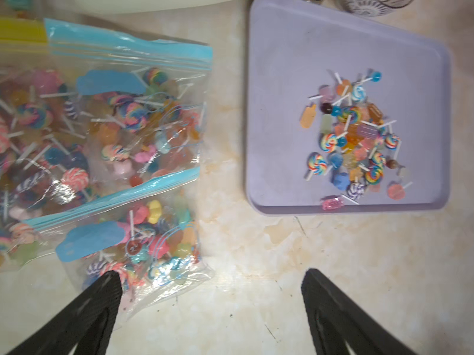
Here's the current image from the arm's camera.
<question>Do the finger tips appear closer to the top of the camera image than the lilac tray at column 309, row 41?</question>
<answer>no</answer>
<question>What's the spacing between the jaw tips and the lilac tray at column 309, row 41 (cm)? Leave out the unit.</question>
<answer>31.9</answer>
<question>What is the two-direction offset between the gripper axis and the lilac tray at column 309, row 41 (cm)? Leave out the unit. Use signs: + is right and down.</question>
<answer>[14.0, -11.5]</answer>
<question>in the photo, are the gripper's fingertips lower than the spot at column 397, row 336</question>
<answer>no</answer>
